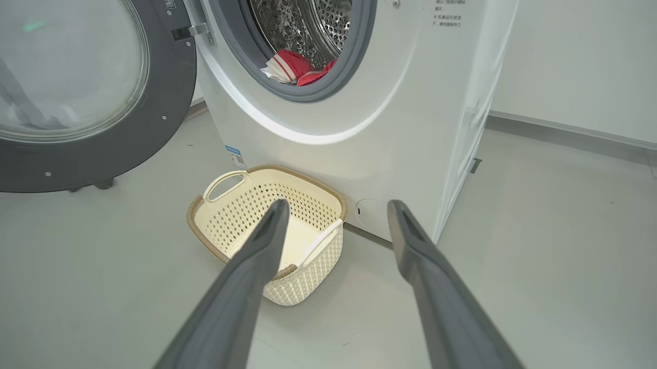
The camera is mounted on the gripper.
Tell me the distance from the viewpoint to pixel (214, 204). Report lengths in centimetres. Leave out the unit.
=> 55.4
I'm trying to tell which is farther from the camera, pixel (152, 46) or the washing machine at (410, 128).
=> pixel (152, 46)
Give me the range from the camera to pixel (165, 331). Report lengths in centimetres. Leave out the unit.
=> 49.5
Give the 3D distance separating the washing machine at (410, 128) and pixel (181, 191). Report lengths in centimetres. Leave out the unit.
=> 76.9
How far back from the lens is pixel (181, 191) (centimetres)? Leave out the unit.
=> 84.6
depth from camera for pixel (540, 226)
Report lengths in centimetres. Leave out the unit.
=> 60.3
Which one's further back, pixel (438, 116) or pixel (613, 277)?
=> pixel (613, 277)
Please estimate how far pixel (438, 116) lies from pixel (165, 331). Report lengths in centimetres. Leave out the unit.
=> 61.5
